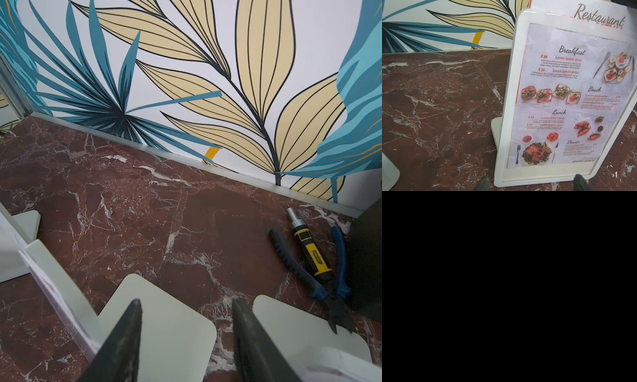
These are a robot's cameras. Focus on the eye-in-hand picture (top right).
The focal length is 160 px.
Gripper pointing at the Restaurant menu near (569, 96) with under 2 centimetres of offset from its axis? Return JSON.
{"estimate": false}
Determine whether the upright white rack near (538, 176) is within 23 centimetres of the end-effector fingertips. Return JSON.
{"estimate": true}
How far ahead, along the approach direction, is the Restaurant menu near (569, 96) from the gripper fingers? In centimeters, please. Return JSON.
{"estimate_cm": 9.5}
